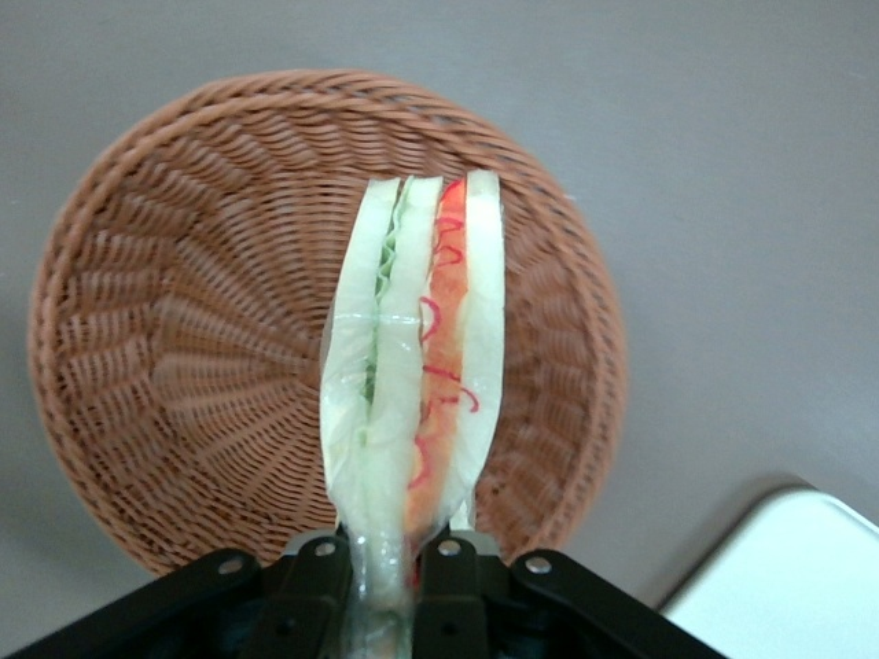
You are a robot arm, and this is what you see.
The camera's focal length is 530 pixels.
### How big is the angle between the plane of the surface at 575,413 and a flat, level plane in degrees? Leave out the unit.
66

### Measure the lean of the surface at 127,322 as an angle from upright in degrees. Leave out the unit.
28

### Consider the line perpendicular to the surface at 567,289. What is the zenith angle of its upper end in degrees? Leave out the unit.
67

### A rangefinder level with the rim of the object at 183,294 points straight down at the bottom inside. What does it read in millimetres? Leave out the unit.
47

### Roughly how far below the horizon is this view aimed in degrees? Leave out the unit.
77

